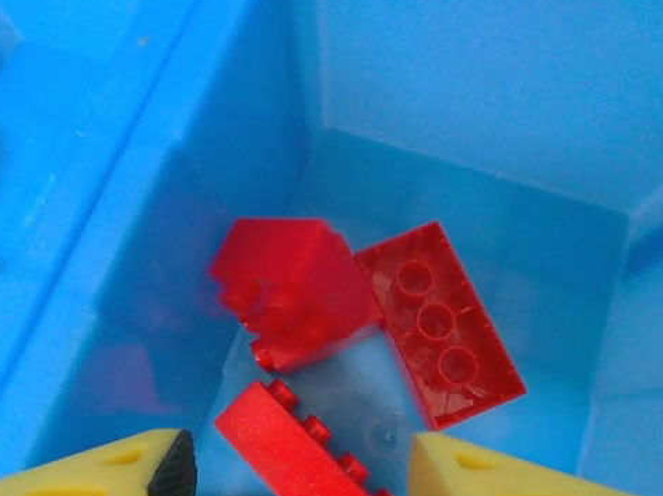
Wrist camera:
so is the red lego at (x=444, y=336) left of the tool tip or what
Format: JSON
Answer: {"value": false}
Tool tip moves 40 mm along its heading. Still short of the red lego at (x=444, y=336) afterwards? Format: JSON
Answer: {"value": true}
